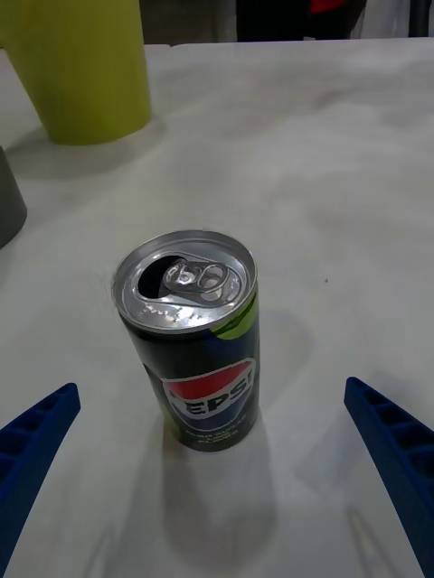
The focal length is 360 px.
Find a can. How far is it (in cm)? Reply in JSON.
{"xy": [192, 339], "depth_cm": 11.3}
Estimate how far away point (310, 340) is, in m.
0.23
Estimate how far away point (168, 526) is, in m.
0.16
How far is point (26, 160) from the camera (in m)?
0.47
